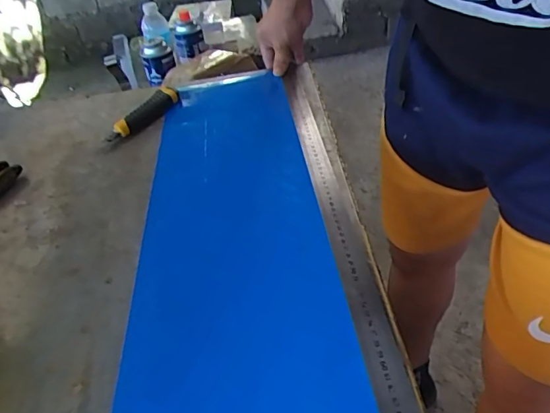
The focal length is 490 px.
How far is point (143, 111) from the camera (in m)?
0.728
